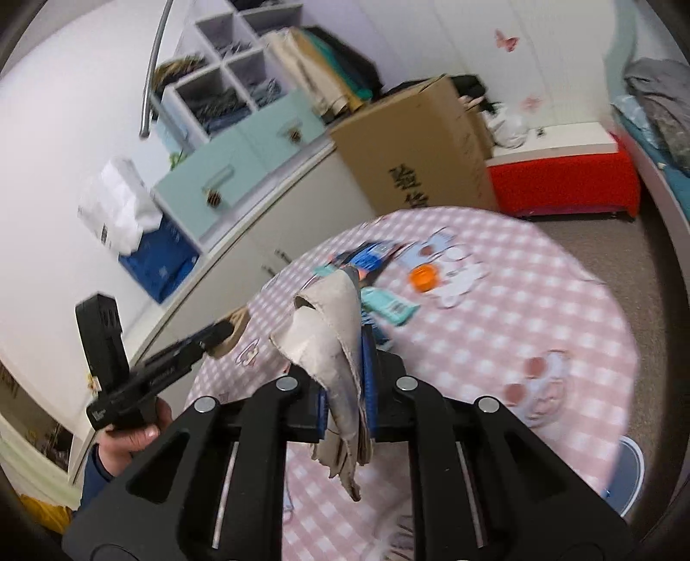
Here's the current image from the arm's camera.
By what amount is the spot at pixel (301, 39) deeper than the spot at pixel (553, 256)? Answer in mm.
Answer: about 678 mm
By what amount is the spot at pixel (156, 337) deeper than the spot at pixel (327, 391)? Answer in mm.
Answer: about 491 mm
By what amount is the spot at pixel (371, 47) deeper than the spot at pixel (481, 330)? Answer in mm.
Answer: about 867 mm
